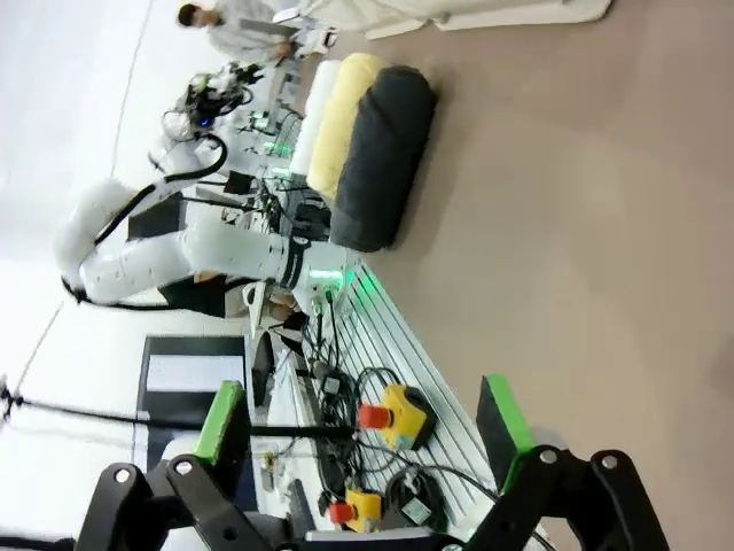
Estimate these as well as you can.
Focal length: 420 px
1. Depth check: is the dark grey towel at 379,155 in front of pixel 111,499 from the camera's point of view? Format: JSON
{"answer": false}
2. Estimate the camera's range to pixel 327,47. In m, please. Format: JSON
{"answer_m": 1.844}
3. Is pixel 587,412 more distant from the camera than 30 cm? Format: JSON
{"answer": false}
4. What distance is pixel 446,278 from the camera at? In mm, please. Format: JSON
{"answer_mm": 375}
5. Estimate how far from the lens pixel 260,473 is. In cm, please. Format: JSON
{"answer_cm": 129.6}
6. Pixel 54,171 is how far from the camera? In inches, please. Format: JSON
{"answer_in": 164.4}
